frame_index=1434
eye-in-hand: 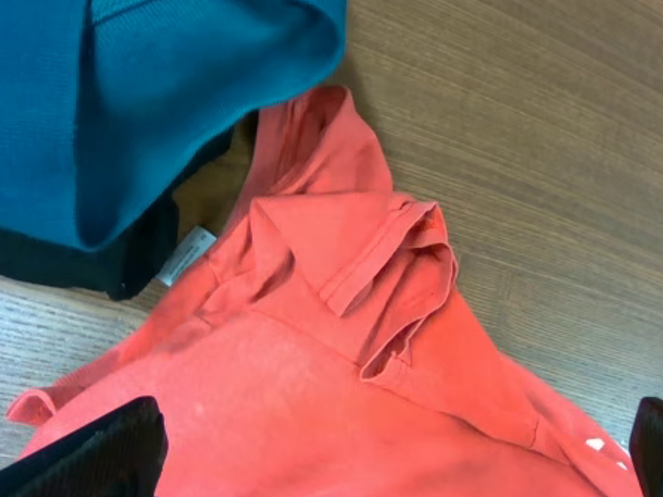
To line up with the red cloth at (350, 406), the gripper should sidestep left.
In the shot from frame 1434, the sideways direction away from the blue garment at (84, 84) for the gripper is right.
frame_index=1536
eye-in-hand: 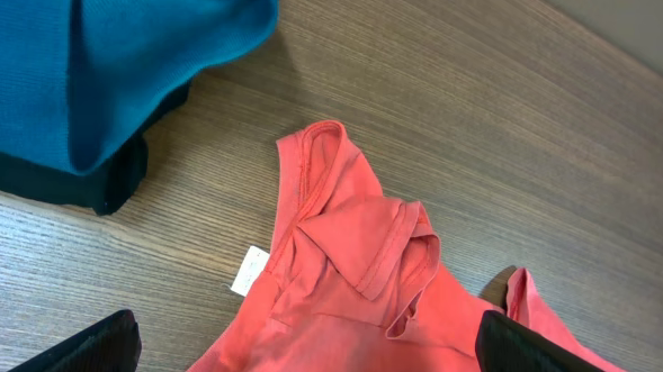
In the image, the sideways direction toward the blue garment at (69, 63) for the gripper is left.
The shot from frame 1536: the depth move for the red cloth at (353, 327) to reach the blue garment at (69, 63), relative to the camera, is closer
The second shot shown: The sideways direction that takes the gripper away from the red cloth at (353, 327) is left.
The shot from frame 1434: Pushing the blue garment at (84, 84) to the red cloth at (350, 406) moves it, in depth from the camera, farther
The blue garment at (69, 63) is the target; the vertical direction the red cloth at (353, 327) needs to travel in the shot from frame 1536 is up.
